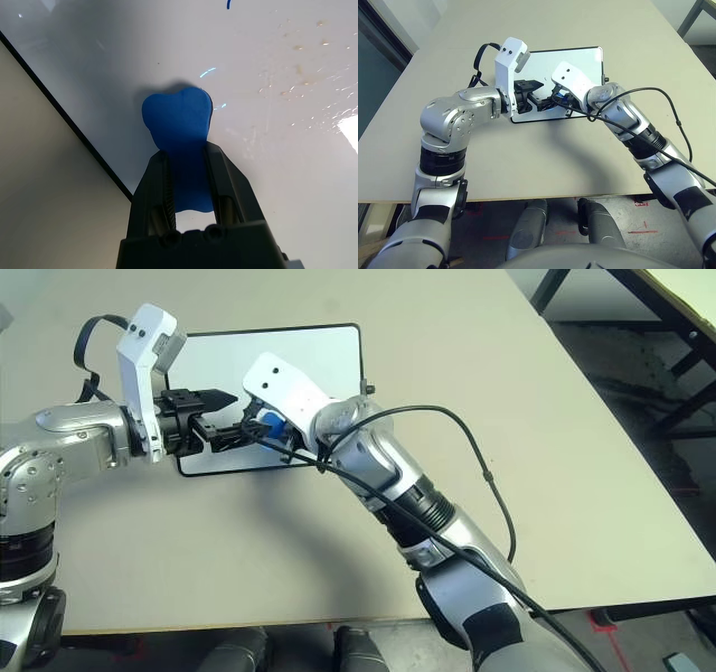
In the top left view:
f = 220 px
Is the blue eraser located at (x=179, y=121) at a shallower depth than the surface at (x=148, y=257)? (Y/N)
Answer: N
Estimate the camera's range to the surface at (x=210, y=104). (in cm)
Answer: 13.1
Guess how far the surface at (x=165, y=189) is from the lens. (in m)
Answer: 0.097
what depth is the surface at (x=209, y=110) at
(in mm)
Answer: 129
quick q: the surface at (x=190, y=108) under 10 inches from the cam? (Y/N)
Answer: Y
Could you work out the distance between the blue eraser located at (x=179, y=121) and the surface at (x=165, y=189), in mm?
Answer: 44
